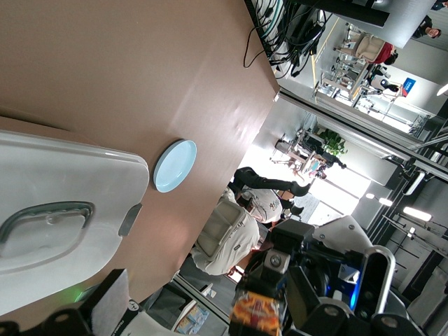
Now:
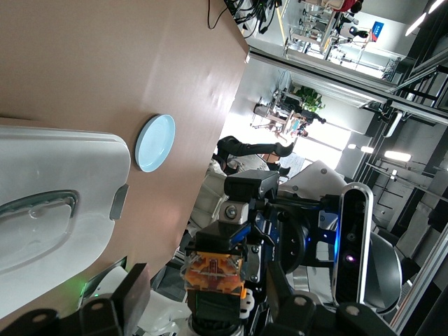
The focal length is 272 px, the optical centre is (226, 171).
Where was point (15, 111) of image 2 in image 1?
[55, 121]
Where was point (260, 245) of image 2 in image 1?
moved
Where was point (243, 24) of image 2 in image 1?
[277, 66]
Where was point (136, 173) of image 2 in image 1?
[152, 193]
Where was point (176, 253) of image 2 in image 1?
[175, 276]
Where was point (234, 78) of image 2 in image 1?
[261, 114]
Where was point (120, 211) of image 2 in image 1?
[130, 228]
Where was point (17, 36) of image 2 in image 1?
[72, 58]
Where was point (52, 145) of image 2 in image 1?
[80, 159]
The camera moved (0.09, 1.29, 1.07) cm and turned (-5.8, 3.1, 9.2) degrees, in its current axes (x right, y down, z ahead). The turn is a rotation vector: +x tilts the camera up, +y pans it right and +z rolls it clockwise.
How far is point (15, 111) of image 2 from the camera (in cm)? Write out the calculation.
Same point in image 1: (55, 121)
Lens distortion: small
With the camera's turn undone = (55, 121) rotated by (5.8, -3.1, -9.2) degrees = (22, 121)
Parallax in y = 121 − 111 = 10 px
Pixels from centre = 121 − 171 = -50 px
Depth = (focal length × move down − pixels from centre × move ahead) / parallax = (272 × 1.29 − (-50) × 1.07) / 10 = (350.88 − (-53.5)) / 10 = 404.38 / 10 = 40.4 cm
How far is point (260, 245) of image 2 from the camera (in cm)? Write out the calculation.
Same point in image 1: it moved, so can't triangulate
Depth by eye ≈ 23.6 cm
